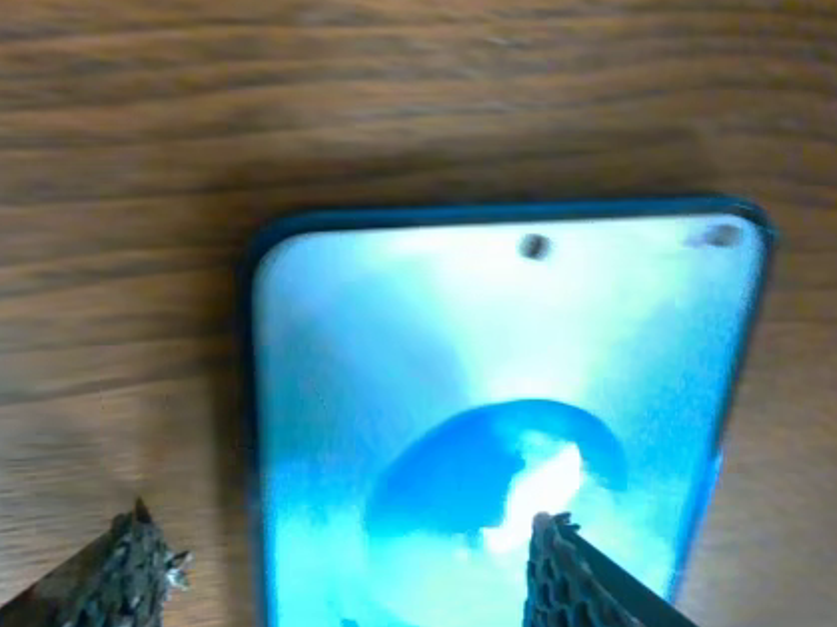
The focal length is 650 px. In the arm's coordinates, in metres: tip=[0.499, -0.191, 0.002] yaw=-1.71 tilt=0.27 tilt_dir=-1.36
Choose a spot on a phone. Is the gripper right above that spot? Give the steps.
Phone: pixel (496, 348)
Spot straight below the gripper: (348, 546)
Error right in the picture ≈ 0.020 m
Error up in the picture ≈ 0.031 m
Picture right, in the arm's axes = (cos(yaw), sin(yaw)) = (cos(-1.71), sin(-1.71)) = (-0.139, -0.990)
Picture up, in the arm's axes = (-sin(yaw), cos(yaw)) = (0.990, -0.139)
Move = error right × picture right + error up × picture up = 0.020 × (-0.139, -0.990) + 0.031 × (0.990, -0.139) = (0.028, -0.024) m
New position = tip + move = (0.499, -0.191) + (0.028, -0.024) = (0.527, -0.215) m
Distance to move = √(0.028² + (-0.024)²) = 0.037 m
Lined up (within 0.02 m)? 0.037 ≥ 0.02, so no
